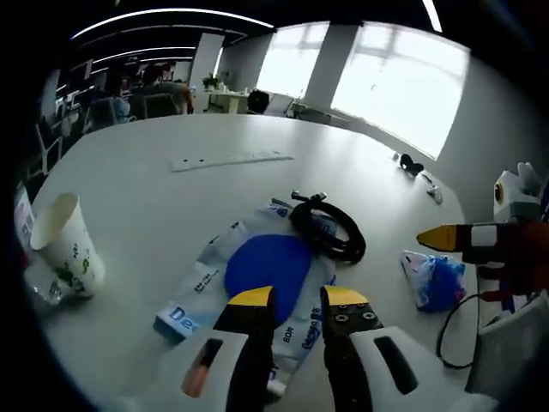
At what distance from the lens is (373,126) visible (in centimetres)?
209.3

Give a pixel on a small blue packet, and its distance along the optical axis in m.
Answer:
(436, 279), 0.181 m

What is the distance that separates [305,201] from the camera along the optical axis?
26.4 cm

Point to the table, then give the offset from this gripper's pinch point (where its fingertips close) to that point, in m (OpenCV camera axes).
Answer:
(171, 128), offset (-0.400, -0.330, 0.339)

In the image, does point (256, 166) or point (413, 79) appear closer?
point (256, 166)

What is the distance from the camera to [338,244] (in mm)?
213

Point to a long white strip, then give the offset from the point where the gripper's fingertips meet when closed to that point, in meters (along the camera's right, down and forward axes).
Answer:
[231, 159], offset (-0.126, -0.161, 0.234)

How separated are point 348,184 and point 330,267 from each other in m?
0.279

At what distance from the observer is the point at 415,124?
66.50 inches

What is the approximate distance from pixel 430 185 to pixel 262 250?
3.513 feet

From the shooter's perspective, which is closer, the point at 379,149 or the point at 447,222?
the point at 447,222

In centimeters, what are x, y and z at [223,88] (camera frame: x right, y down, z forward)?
(-124.5, -223.1, 257.7)

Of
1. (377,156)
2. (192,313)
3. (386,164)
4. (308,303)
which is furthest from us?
(377,156)

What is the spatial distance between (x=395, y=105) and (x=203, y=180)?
252.8cm

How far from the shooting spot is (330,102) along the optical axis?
2475 millimetres

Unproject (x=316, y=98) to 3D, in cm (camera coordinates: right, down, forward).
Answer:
(42.4, -191.9, 262.9)

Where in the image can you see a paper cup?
[65,249]

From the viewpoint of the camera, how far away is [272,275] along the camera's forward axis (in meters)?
0.160

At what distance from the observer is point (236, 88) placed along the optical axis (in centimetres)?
411.6

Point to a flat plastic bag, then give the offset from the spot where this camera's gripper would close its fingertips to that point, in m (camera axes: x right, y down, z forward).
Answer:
(210, 279), offset (-0.069, 0.009, 0.015)

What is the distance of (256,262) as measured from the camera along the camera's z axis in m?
0.168

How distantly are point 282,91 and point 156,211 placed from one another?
12.539 feet

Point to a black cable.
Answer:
(328, 229)
